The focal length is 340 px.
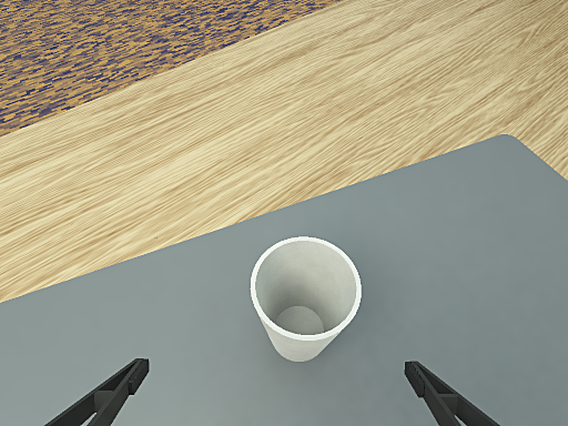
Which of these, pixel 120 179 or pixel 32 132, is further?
pixel 32 132

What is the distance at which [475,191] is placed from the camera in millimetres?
395

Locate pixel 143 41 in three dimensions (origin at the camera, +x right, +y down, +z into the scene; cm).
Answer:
(-76.2, -93.1, 187.0)

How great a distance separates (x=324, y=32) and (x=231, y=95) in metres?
0.236

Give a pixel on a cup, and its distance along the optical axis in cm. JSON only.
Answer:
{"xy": [304, 295], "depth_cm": 29.4}

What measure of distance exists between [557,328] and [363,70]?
16.41 inches

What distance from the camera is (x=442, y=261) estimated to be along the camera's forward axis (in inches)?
13.45

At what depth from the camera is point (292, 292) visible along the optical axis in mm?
289

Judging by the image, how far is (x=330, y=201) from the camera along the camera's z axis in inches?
15.13

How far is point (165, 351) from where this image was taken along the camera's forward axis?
11.37 inches

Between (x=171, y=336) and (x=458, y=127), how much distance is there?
0.431 metres

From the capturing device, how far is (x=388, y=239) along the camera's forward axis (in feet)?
1.168

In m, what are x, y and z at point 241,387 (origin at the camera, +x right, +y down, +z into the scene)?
(-0.034, 0.139, 0.273)

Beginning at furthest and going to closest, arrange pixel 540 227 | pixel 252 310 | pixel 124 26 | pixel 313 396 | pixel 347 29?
1. pixel 124 26
2. pixel 347 29
3. pixel 540 227
4. pixel 252 310
5. pixel 313 396

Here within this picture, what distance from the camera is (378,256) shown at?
1.128ft

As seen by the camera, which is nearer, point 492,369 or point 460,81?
point 492,369

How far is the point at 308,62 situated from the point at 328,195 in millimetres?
272

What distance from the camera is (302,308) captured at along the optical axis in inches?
12.10
